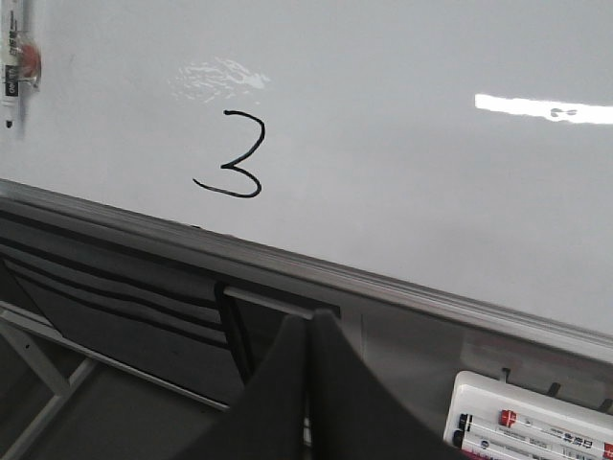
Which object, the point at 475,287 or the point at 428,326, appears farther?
the point at 428,326

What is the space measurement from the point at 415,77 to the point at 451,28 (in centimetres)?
3.6

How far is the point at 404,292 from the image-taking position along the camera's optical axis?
33.9 cm

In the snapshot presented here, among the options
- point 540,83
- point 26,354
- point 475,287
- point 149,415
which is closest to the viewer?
point 540,83

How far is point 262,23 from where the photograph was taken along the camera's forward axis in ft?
1.139

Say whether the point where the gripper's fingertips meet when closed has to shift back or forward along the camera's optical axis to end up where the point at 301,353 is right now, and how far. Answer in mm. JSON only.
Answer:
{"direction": "back", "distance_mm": 25}

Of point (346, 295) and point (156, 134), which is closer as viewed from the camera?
point (346, 295)

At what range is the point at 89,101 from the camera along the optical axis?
0.425m

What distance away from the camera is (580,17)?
0.886 feet

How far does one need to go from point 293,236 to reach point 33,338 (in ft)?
2.961

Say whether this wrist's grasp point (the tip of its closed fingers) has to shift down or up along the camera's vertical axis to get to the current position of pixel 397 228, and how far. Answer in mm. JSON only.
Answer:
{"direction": "up", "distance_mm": 26}

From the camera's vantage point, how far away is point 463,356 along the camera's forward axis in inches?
16.51

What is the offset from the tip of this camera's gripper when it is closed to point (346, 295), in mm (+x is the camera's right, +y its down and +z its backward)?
(27, 27, -249)

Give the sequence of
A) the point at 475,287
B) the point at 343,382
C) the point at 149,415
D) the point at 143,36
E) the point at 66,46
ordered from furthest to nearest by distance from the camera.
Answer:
the point at 149,415
the point at 66,46
the point at 143,36
the point at 475,287
the point at 343,382

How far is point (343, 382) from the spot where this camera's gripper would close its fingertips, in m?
0.036

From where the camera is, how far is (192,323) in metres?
0.560

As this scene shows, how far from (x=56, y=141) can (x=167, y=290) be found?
7.68 inches

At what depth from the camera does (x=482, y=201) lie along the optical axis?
310 mm

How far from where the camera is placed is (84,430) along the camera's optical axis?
1.155m

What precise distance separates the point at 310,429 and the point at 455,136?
0.824 feet

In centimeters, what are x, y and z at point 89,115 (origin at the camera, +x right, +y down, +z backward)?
(-20.0, -9.4, -42.8)

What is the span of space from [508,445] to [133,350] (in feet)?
1.741

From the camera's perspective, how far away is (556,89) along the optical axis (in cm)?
28.2

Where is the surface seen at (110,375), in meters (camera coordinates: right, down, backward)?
(-0.531, 0.412, -1.256)

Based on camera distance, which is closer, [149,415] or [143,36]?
[143,36]

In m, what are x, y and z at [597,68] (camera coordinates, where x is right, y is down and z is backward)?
(0.165, -0.087, -0.272)

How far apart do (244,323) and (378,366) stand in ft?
0.533
